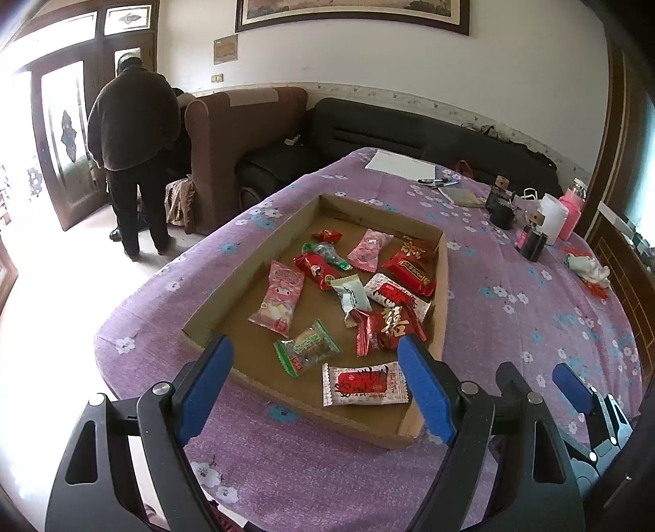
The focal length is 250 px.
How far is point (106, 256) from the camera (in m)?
1.41
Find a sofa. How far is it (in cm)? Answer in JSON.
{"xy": [409, 135], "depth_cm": 136.0}
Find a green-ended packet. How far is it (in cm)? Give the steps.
Location: (307, 347)
Edges: (298, 335), (315, 364)
Size in pixels = √((315 − 298)² + (364 − 335)²) = 34 px
Real size ≈ 3.0 cm
Distance = focal length × real size / size in pixels = 250 × 3.0 / 34 = 22.1 cm
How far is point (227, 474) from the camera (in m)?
0.13
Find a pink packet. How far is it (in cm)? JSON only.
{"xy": [278, 297], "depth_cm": 24.6}
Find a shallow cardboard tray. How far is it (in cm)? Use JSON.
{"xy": [229, 287], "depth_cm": 24.2}
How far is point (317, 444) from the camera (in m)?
0.16
